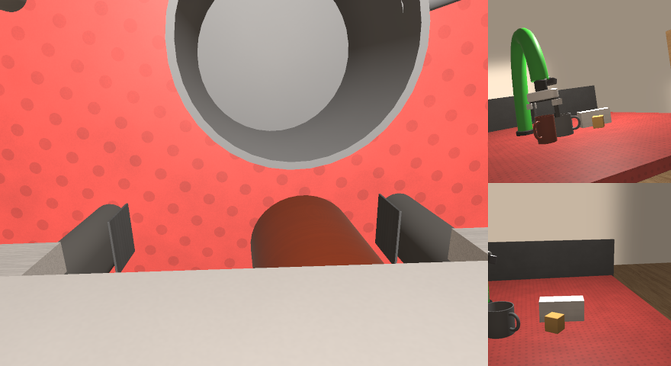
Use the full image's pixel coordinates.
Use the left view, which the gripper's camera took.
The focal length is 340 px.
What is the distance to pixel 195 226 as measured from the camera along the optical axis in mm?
225

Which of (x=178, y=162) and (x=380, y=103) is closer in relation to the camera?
(x=380, y=103)

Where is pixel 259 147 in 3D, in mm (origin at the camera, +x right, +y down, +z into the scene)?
(6, -15, 147)

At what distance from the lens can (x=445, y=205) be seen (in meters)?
0.225

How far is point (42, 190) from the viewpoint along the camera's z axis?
21.4 cm

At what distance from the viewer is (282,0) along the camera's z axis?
182 mm

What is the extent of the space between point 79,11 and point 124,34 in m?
0.026

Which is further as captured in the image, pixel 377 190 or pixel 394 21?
pixel 377 190

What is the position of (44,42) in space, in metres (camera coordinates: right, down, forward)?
(-0.111, -0.078, 0.189)

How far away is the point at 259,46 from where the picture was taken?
0.619 ft

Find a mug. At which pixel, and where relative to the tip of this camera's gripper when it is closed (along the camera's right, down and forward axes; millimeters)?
(296, 72), offset (26, -79, 54)

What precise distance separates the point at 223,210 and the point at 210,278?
166 millimetres

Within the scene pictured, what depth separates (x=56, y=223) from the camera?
0.221m

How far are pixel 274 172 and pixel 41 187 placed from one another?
14.7 centimetres

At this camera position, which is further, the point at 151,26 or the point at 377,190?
the point at 377,190

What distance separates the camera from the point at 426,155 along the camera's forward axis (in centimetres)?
21.5

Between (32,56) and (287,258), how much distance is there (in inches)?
7.01

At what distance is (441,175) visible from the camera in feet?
0.718
